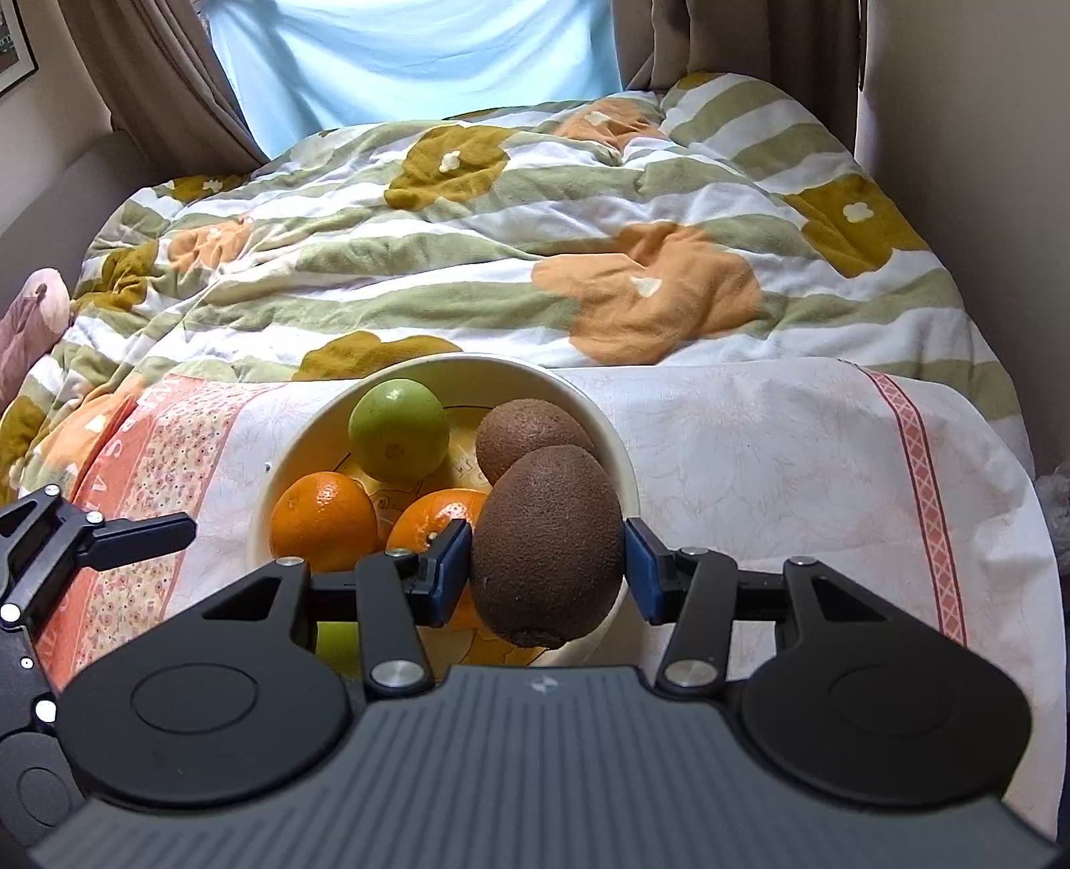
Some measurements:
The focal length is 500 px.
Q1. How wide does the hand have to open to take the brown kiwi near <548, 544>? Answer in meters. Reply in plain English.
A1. The breadth of the brown kiwi near <548, 544> is about 0.040 m.

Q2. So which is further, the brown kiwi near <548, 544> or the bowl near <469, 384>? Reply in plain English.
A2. Of the brown kiwi near <548, 544> and the bowl near <469, 384>, the one with the larger depth is the bowl.

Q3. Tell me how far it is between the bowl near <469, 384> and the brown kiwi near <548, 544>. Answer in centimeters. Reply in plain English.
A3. Measured point to point, the bowl near <469, 384> and the brown kiwi near <548, 544> are 17.4 cm apart.

